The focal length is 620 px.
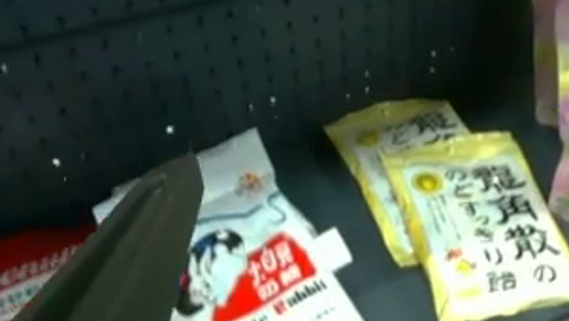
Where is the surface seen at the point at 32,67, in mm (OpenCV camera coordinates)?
(-185, -69, 513)

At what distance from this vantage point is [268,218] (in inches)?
19.67

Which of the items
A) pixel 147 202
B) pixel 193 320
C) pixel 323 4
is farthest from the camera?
pixel 323 4

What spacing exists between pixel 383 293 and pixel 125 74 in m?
0.275

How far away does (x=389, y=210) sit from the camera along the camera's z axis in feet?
1.759

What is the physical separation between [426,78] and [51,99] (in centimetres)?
34.9

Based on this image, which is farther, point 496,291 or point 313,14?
point 313,14

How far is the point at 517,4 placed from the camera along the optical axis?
2.008 feet

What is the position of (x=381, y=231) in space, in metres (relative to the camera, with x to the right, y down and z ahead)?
(0.084, 0.062, 0.532)

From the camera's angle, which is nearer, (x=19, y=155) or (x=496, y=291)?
(x=496, y=291)

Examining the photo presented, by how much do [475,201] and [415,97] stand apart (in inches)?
6.73

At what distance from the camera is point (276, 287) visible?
18.20 inches

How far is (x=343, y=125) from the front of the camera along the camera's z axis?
627mm

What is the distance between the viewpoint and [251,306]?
455 mm

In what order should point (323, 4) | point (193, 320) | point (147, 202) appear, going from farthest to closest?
1. point (323, 4)
2. point (193, 320)
3. point (147, 202)

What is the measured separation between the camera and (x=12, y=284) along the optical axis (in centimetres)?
53.2

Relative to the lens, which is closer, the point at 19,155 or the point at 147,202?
the point at 147,202

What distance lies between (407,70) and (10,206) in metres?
0.385

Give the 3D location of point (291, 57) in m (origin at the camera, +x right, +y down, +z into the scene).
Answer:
(0.008, -0.092, 0.578)

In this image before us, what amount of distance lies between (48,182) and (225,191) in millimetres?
162

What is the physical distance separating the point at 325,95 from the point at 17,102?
260 millimetres

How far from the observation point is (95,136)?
0.567m

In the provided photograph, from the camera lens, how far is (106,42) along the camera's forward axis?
52.0 cm
